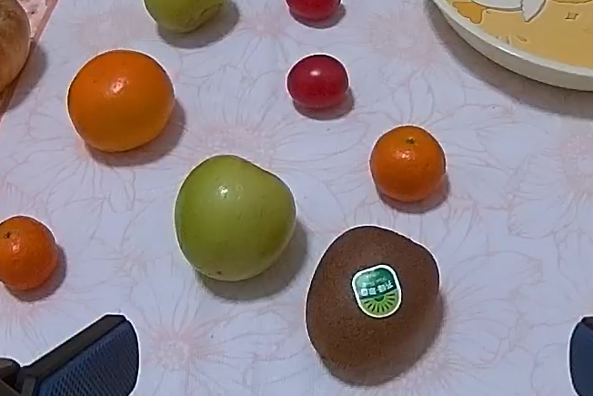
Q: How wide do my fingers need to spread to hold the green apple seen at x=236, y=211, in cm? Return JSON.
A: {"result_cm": 5.3}
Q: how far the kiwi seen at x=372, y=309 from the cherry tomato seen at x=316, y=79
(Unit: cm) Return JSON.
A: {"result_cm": 14.7}
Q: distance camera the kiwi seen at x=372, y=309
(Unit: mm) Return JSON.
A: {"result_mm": 268}
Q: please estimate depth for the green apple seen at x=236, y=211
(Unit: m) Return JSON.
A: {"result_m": 0.287}
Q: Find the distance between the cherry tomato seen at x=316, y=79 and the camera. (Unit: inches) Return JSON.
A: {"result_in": 14.5}
